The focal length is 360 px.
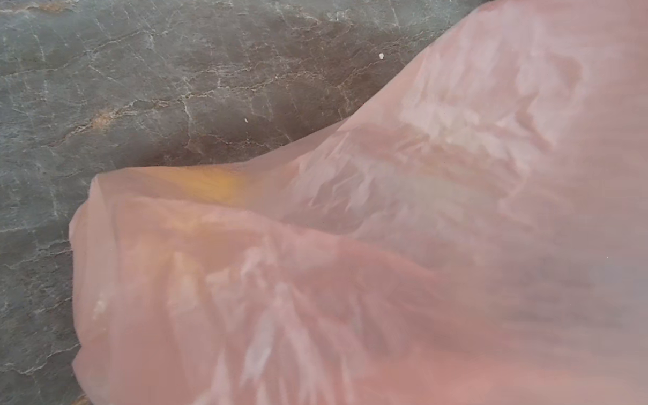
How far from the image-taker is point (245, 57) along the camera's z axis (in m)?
0.327

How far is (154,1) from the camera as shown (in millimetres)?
311

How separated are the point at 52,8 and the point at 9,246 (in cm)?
18.1

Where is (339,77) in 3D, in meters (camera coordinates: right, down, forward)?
(0.012, -0.112, 0.360)

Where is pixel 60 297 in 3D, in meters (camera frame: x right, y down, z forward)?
(-0.166, 0.056, 0.210)

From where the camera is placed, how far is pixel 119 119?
0.263 m

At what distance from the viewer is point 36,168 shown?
229mm

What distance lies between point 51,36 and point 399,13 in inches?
13.46

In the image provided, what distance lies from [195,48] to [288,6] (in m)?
0.110

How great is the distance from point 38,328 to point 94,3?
0.241 m

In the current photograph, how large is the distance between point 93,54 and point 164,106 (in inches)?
2.59

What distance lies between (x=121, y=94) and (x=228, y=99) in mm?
82

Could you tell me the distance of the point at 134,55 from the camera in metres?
0.286

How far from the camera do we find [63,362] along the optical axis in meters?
0.199

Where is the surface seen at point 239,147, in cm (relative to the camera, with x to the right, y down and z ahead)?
(-7.1, -4.1, 29.4)

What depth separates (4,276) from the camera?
201 mm

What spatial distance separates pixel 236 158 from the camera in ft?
0.948

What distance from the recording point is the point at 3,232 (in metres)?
0.209
